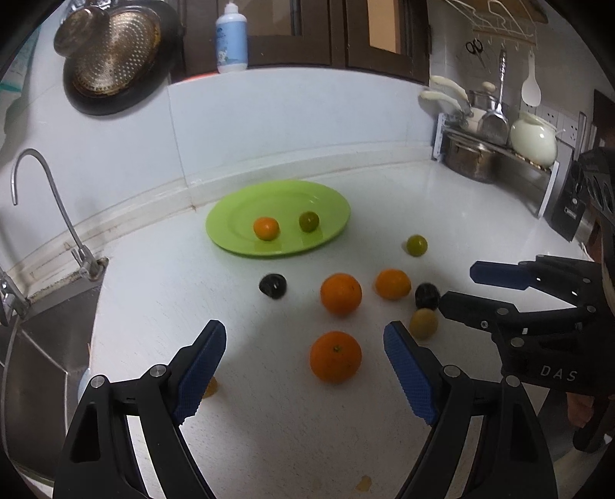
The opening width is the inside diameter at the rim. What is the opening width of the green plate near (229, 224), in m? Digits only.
0.19

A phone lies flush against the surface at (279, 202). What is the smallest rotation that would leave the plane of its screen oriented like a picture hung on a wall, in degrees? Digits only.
85

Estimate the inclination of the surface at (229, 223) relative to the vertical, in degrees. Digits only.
66

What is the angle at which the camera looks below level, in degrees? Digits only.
38

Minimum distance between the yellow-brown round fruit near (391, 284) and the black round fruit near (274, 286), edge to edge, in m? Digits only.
0.09

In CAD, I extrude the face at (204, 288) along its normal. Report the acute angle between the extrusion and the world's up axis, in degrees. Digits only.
0

